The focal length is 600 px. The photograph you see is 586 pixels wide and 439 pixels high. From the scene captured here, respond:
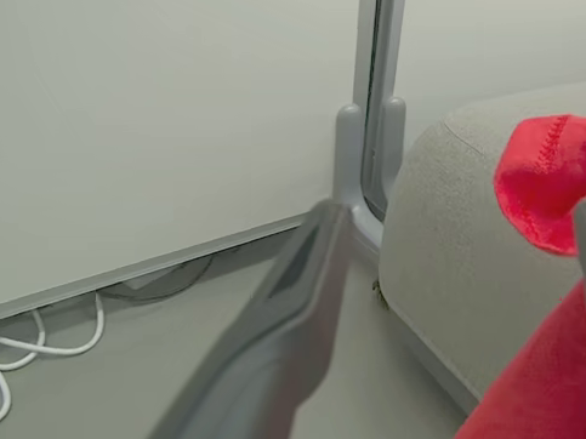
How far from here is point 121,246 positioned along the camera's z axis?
31.29 inches

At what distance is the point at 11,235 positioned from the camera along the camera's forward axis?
28.67 inches

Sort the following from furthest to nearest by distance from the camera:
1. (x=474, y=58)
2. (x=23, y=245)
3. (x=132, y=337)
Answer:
(x=474, y=58)
(x=132, y=337)
(x=23, y=245)

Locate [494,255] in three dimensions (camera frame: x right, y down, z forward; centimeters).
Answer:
(16.9, 3.3, 48.9)

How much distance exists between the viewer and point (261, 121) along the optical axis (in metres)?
0.79

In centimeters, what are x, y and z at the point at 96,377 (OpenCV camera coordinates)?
(-21.0, 17.7, 77.1)

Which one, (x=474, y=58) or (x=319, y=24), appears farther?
(x=474, y=58)

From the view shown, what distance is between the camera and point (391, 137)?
0.90 meters

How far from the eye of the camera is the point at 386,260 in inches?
26.29

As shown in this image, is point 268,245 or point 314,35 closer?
point 314,35

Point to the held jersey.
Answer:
[533,437]

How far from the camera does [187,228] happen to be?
0.82 m

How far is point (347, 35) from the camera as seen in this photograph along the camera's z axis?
0.78 metres

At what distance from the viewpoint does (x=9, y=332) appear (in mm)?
831

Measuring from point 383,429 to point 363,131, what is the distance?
0.41 meters

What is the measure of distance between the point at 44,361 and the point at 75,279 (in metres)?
0.10

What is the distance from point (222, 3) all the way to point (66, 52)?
161mm

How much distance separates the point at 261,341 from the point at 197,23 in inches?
25.92
